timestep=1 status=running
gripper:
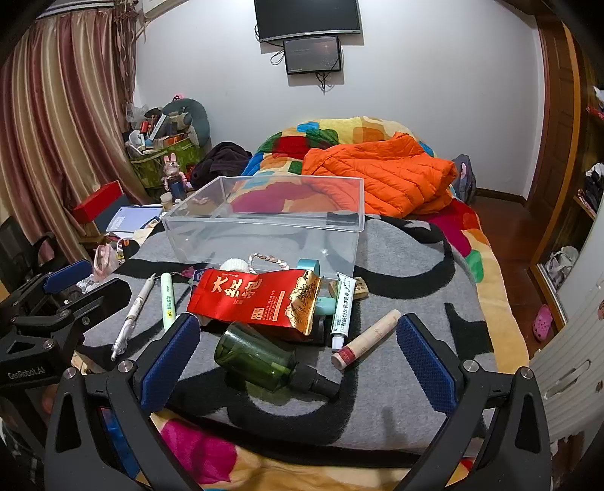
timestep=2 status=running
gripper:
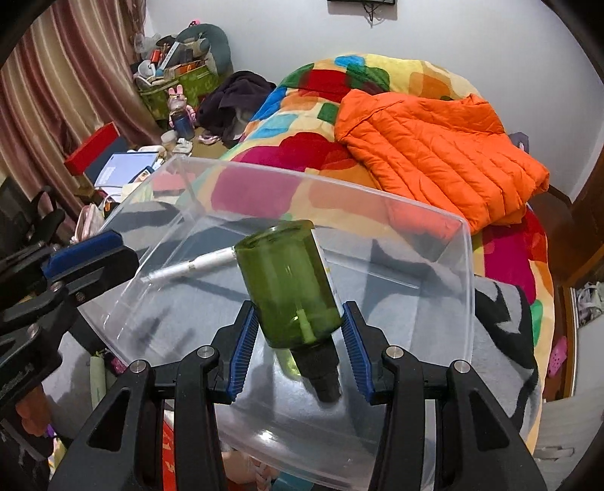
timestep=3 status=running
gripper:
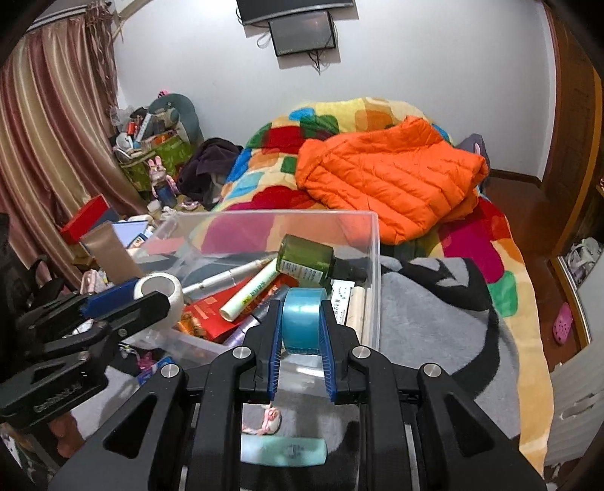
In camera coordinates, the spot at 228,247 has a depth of 29.9 cm.
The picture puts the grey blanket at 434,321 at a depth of 18.4 cm.
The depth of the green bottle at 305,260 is 22.6 cm.
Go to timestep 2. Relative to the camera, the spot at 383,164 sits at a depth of 34.5 cm.
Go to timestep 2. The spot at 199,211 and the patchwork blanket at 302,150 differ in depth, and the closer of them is the spot at 199,211.
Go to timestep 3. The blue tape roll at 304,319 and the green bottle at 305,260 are 11.8 cm apart.
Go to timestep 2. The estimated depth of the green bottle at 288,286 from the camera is 10.0 cm.
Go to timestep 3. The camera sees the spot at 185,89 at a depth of 137.6 cm.
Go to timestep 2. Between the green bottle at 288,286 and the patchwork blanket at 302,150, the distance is 37.9 cm.
